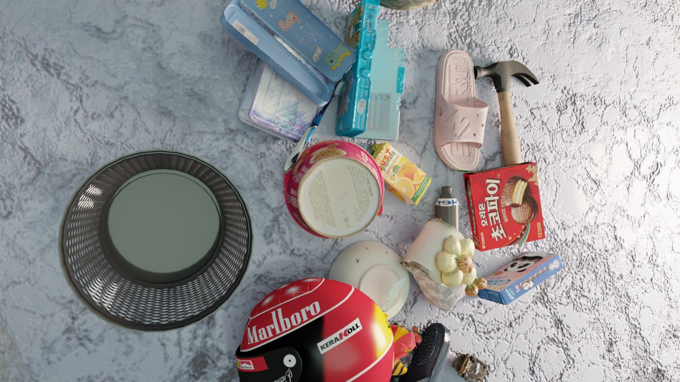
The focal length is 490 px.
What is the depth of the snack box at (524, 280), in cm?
96.3
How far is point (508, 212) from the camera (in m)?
0.942
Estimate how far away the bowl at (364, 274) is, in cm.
87.2
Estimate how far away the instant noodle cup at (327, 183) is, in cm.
82.4
